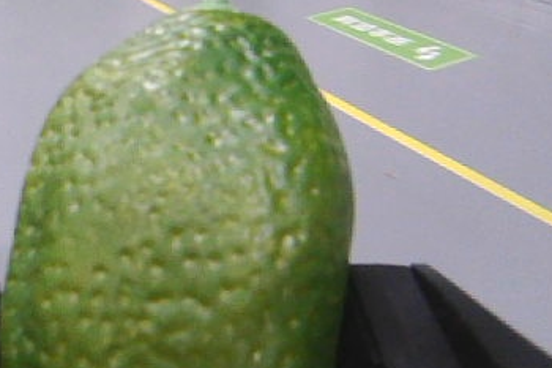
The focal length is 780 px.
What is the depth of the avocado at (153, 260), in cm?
10.6
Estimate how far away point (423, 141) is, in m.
2.595
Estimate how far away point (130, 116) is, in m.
0.109
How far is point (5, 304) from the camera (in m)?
0.108
